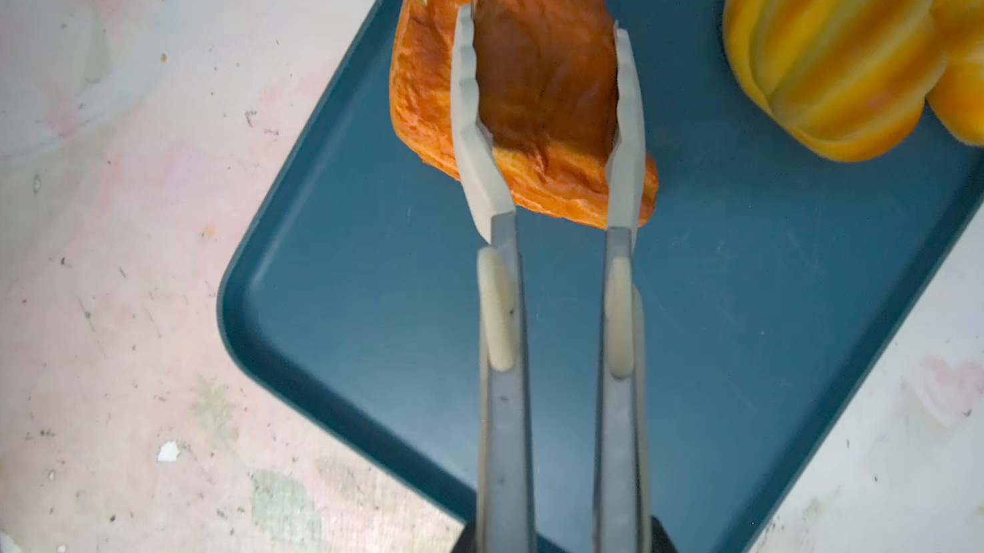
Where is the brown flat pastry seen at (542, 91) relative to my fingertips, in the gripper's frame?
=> left: 0.002 m, up: 0.073 m and forward: 0.099 m
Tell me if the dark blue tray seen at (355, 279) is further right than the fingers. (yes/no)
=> no
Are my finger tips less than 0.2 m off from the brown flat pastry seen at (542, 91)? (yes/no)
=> yes
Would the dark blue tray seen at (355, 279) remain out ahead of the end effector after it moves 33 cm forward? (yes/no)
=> no
